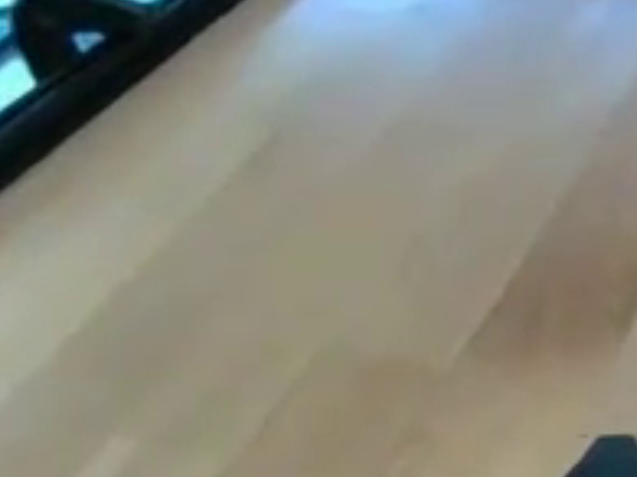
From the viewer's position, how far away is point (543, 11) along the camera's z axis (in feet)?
1.720

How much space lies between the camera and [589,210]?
1.254 ft

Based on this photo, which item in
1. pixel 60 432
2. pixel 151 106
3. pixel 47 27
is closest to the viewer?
pixel 60 432

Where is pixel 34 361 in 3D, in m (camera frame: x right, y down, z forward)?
(-0.095, 0.043, 0.392)

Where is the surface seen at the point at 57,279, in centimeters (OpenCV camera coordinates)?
(-9.6, 1.7, 43.2)

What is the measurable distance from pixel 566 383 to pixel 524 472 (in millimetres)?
36

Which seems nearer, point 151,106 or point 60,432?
point 60,432

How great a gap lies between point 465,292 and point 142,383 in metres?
0.111

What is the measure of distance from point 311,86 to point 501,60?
0.294 ft

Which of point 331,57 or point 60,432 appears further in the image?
point 331,57

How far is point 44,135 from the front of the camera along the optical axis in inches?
20.52

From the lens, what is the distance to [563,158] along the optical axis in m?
0.413

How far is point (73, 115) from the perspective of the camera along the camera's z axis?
0.532 metres

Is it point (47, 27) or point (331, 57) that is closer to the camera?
point (331, 57)

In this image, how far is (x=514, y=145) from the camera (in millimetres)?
431

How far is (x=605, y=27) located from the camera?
496mm

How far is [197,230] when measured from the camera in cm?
43.4

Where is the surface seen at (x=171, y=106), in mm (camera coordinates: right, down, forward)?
(-66, -61, 529)

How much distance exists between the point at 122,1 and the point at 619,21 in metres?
0.244

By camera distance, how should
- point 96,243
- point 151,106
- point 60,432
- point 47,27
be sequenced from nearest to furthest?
point 60,432 → point 96,243 → point 151,106 → point 47,27

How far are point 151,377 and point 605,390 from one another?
0.152 m

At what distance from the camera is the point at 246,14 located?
599 millimetres

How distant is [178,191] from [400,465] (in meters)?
0.196
